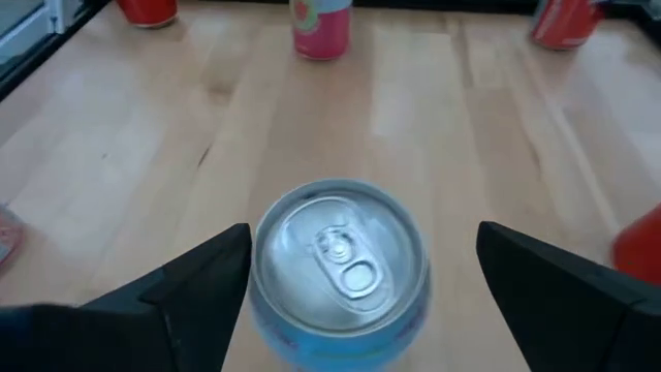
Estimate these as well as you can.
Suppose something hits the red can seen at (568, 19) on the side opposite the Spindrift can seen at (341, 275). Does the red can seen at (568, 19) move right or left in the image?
left

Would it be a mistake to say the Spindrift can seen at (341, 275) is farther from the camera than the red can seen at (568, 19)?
yes

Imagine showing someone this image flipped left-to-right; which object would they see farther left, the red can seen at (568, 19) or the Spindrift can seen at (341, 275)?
the red can

